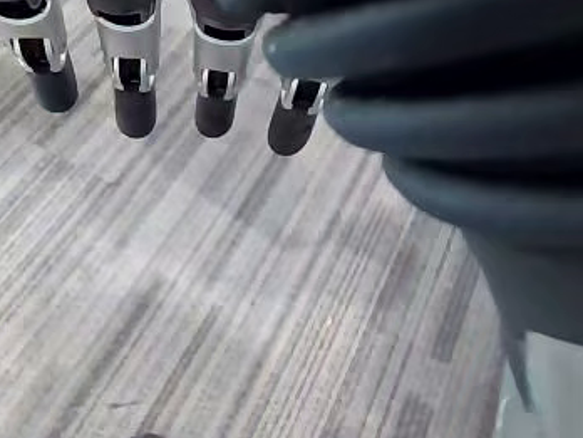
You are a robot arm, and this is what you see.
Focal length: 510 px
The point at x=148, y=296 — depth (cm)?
About 53.0 cm.
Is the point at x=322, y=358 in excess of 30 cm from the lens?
yes
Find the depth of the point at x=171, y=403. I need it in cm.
Estimated at 48.8 cm.
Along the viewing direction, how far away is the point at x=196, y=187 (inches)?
Close to 23.6 in.
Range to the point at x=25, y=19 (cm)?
11.9 cm or so.
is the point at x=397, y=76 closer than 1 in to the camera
no
